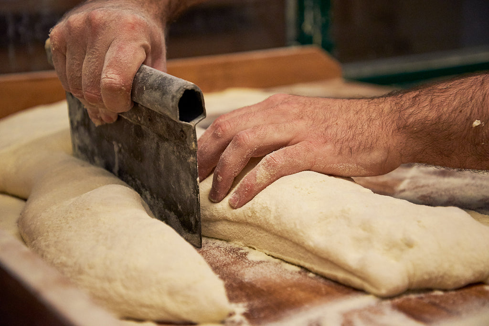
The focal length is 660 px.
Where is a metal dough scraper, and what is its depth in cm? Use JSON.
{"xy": [150, 147], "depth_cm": 49.3}
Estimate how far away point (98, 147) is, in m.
0.56
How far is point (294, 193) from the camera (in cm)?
47.1
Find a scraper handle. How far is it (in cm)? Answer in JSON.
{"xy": [162, 93], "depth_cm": 44.6}
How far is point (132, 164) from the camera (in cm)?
52.1
